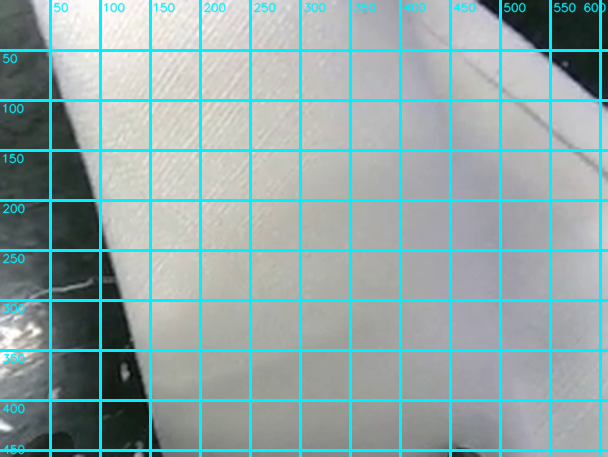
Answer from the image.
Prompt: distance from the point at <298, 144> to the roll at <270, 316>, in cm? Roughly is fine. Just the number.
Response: 3

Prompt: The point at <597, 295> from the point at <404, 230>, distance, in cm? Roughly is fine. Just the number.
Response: 4

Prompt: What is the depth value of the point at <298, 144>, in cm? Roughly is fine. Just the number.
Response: 15

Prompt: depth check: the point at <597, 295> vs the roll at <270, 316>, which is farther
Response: point at <597, 295>

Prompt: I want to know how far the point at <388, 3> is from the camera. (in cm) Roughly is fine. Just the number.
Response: 15

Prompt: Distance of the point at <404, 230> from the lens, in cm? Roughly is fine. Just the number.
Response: 15

